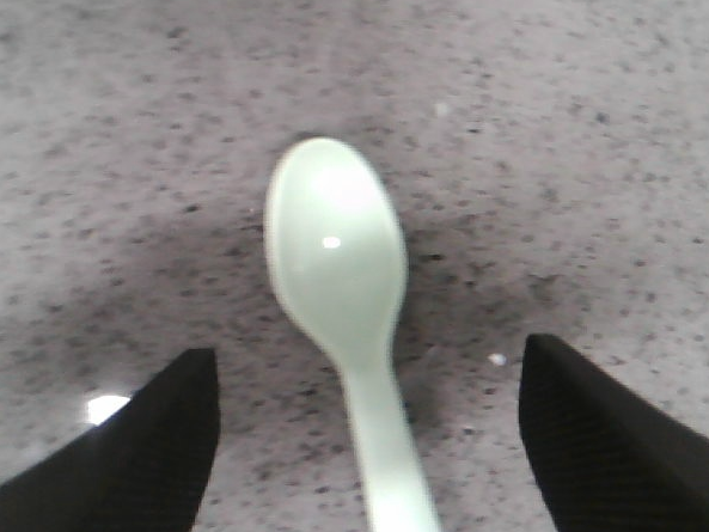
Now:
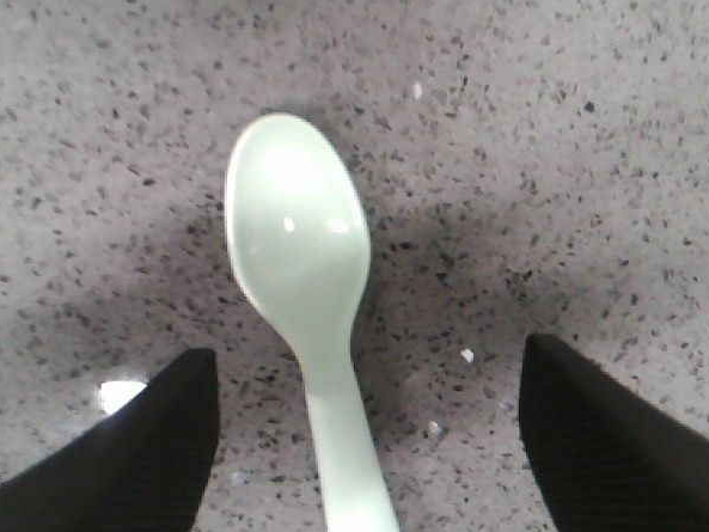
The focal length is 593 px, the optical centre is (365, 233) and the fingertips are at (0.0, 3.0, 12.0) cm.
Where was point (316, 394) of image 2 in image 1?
[358, 406]
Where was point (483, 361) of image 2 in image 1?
[512, 364]
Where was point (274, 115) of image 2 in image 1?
[315, 139]
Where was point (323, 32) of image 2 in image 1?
[354, 59]
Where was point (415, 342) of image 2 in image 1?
[447, 350]
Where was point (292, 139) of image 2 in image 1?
[333, 161]
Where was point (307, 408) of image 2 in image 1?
[349, 419]
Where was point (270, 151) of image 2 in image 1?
[312, 174]
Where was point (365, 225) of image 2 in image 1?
[403, 242]
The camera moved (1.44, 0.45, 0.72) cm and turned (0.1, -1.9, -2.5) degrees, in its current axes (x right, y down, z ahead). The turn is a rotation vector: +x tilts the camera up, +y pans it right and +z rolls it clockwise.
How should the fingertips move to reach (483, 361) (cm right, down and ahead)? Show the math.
Match in image 1: (512, 364)
Lens distortion: small
Without the rotation = (512, 364) rotated by (-0.1, 1.9, 2.5) degrees = (527, 373)
Shift in x = 527 - 483 = 44 px
Pixels from centre = 527 - 365 = 162 px
Depth = (focal length · move right - pixels from centre · move ahead) / shift = (593 · 1.44 - 162 · 0.72) / 44 = (853.92 - 116.64) / 44 = 737.28 / 44 = 16.8 cm
Right of the camera = (x - centre x) · depth / focal length = (483 - 365) · 16.8 / 593 = 3.3 cm
Down from the camera = (y - centre y) · depth / focal length = (361 - 233) · 16.8 / 593 = 3.6 cm
From the fingertips = (right, down, depth) - fingertips = (3.3, 3.6, 16.8) - (0.0, 3.0, 12.0) = (3.3, 0.6, 4.8) cm
Is that point where the fingertips would close? no
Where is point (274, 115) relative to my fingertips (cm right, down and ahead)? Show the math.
Match in image 1: (315, 139)
Lens distortion: small
Without the rotation = (315, 139) rotated by (-0.1, 1.9, 2.5) degrees = (339, 139)
Shift in x = 339 - 274 = 65 px
Pixels from centre = 339 - 365 = -26 px
Depth = (focal length · move right - pixels from centre · move ahead) / shift = (593 · 1.44 - (-26) · 0.72) / 65 = (853.92 - (-18.72)) / 65 = 872.64 / 65 = 13.4 cm
Right of the camera = (x - centre x) · depth / focal length = (274 - 365) · 13.4 / 593 = -2.1 cm
Down from the camera = (y - centre y) · depth / focal length = (115 - 233) · 13.4 / 593 = -2.7 cm
From the fingertips = (right, down, depth) - fingertips = (-2.1, -2.7, 13.4) - (0.0, 3.0, 12.0) = (-2.1, -5.7, 1.4) cm
Is that point where the fingertips would close? no
